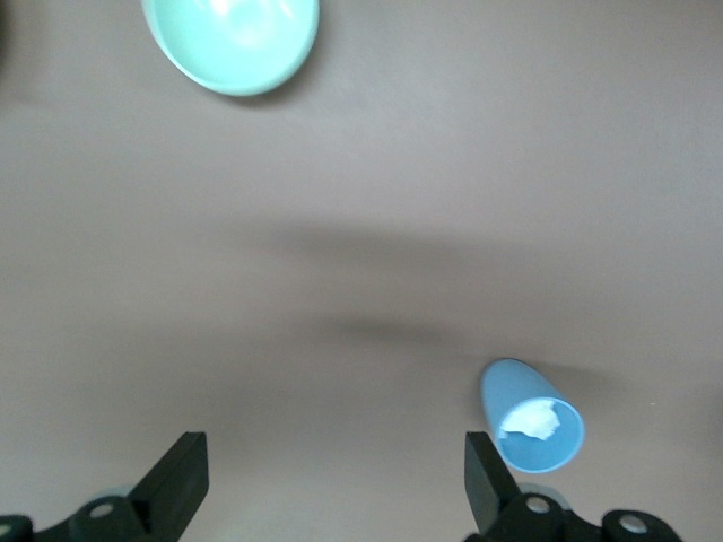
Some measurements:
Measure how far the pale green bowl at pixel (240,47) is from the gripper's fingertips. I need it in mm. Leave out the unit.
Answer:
369
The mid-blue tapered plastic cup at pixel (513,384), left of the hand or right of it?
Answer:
right
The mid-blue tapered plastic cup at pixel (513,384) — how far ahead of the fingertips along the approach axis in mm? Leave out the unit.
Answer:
250
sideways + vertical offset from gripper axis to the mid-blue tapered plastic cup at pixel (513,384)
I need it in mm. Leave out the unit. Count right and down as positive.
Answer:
152, 64
